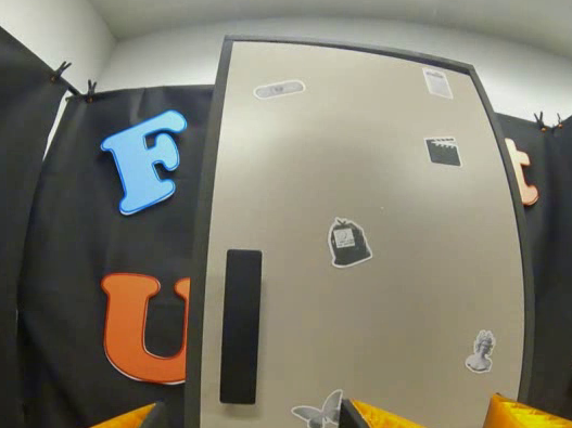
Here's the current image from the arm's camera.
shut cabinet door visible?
Yes
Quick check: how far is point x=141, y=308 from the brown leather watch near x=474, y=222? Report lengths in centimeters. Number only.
Not in view
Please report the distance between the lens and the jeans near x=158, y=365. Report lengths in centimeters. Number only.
Not in the image
